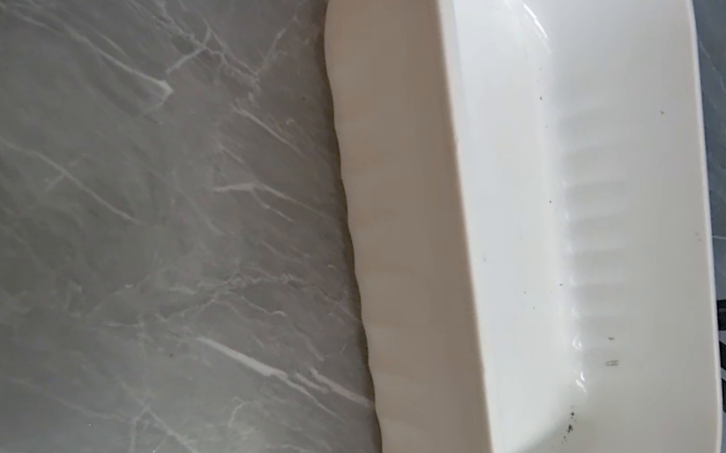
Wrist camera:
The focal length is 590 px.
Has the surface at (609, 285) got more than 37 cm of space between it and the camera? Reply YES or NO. NO
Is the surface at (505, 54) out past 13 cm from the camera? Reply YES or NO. YES
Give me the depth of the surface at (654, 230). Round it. About 27 cm from the camera.
